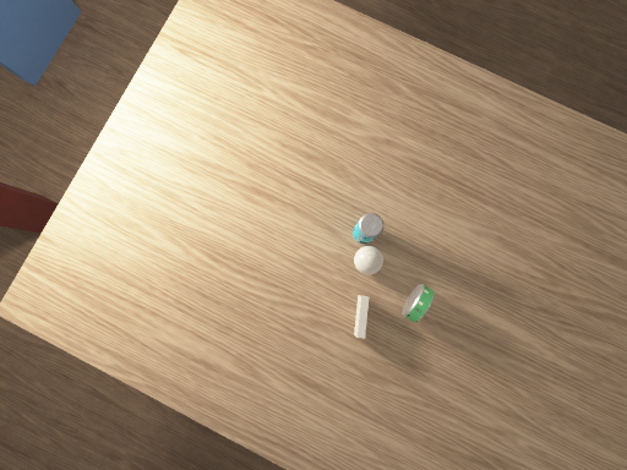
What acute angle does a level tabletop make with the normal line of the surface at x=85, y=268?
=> 90°
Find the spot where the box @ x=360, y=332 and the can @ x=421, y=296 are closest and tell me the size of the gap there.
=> 0.081 meters
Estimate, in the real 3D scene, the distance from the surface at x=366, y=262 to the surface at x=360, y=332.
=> 0.154 meters
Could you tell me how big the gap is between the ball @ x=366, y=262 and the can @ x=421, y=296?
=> 0.094 meters
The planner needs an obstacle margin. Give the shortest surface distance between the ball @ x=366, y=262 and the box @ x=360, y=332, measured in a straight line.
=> 0.050 meters
